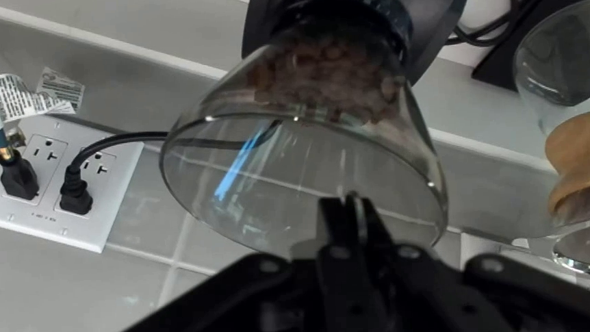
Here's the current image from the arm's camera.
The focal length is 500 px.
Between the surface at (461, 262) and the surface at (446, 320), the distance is 426 millimetres.
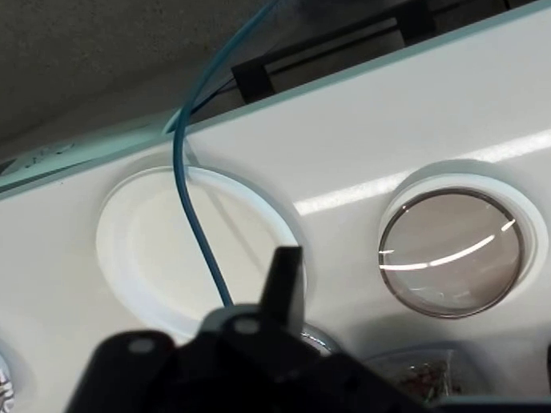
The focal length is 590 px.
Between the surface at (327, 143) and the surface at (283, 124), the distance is 43 millimetres.
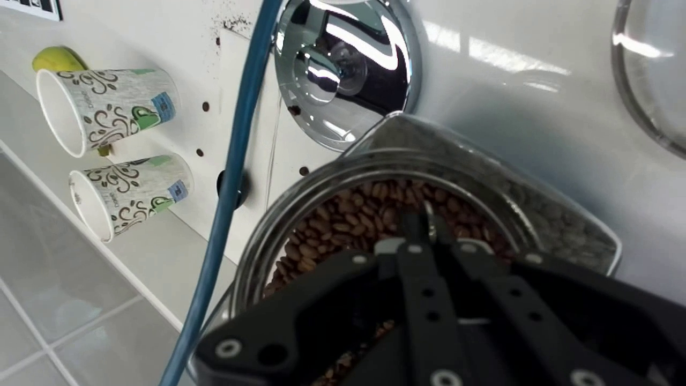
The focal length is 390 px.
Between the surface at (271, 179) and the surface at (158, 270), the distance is 213 millimetres.
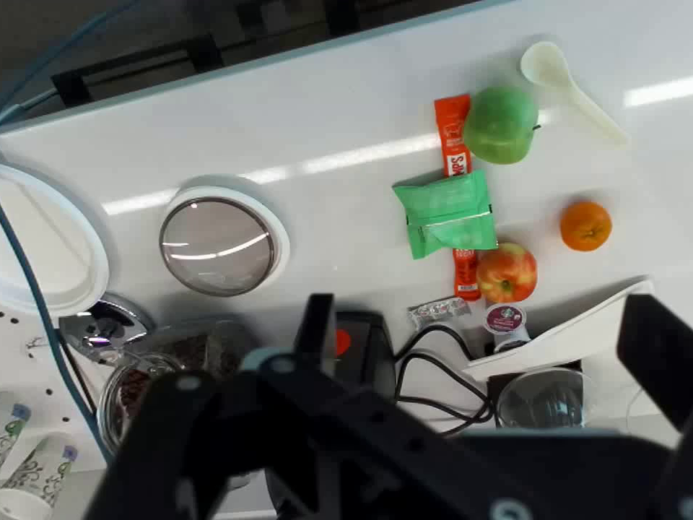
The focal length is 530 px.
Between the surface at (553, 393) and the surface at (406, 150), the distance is 375 millimetres.
